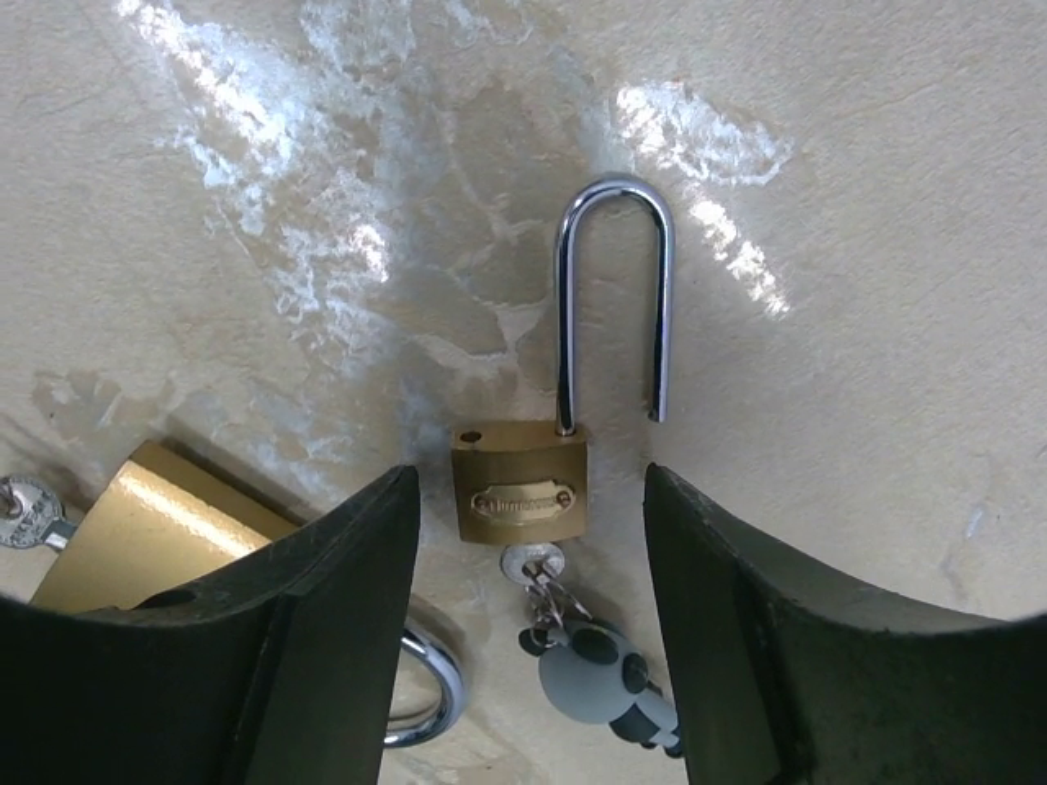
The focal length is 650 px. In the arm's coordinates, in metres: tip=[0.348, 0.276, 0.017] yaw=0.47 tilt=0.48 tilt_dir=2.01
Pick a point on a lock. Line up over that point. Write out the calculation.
Lock: at (521, 473)
Going straight down, the gripper lands at: (530, 479)
Error right in the picture ≈ -0.001 m
Error up in the picture ≈ 0.006 m
Picture right, in the arm's axes = (cos(yaw), sin(yaw)) = (cos(0.47), sin(0.47)) = (0.892, 0.453)
Picture up, in the arm's axes = (-sin(yaw), cos(yaw)) = (-0.453, 0.892)
Move = error right × picture right + error up × picture up = -0.001 × (0.892, 0.453) + 0.006 × (-0.453, 0.892) = (-0.004, 0.005) m
New position = tip + move = (0.348, 0.276) + (-0.004, 0.005) = (0.344, 0.281) m
Distance to move = √((-0.004)² + 0.005²) = 0.006 m
Lined up to begin with (within 0.02 m)? 0.006 < 0.02, so yes
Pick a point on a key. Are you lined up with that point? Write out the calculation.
Key: at (35, 522)
Going straight down, the gripper lands at: (530, 479)
Error right in the picture ≈ -0.116 m
Error up in the picture ≈ -0.010 m
Picture right, in the arm's axes = (cos(yaw), sin(yaw)) = (cos(0.47), sin(0.47)) = (0.892, 0.453)
Picture up, in the arm's axes = (-sin(yaw), cos(yaw)) = (-0.453, 0.892)
Move = error right × picture right + error up × picture up = -0.116 × (0.892, 0.453) + (-0.010) × (-0.453, 0.892) = (-0.099, -0.061) m
New position = tip + move = (0.348, 0.276) + (-0.099, -0.061) = (0.249, 0.215) m
Distance to move = √((-0.099)² + (-0.061)²) = 0.116 m
Lined up (within 0.02 m)? 0.116 ≥ 0.02, so no
